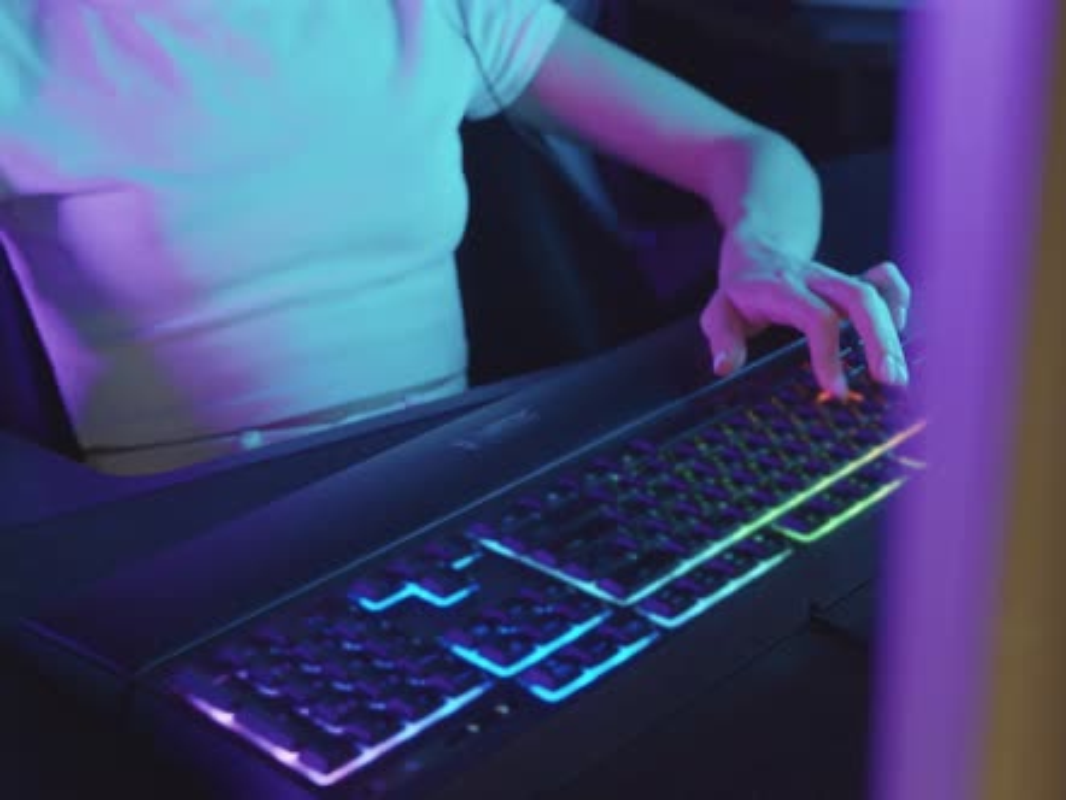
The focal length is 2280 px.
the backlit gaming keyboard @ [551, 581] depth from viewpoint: 100.9 centimeters
